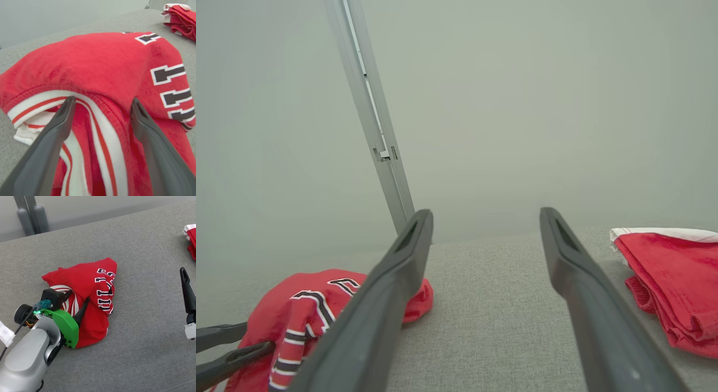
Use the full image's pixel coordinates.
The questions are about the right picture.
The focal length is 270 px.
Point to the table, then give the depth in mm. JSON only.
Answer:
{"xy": [488, 326], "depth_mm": 285}

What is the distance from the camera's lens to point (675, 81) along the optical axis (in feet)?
1.88

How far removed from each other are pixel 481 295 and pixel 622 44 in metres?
0.62

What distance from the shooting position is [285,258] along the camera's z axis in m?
0.89

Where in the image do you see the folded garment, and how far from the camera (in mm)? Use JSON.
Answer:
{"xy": [715, 288], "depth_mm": 222}

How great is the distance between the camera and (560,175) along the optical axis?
0.69m

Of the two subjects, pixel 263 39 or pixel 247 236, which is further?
pixel 247 236

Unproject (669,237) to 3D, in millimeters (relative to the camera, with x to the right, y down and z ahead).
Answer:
(243, 47, 288)

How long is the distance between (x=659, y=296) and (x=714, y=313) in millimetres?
43

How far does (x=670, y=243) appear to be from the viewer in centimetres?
29.0

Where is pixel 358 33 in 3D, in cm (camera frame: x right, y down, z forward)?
(-22.8, -37.6, 62.8)

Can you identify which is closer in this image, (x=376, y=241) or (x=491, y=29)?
(x=491, y=29)

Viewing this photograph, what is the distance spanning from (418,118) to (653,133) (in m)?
0.58

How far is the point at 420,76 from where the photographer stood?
2.124 feet

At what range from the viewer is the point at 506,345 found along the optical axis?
26.0 cm

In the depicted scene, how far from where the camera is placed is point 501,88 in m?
0.63

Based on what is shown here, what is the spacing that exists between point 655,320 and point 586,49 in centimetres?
56.8

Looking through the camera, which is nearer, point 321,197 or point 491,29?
point 491,29

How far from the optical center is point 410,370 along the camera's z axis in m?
0.26
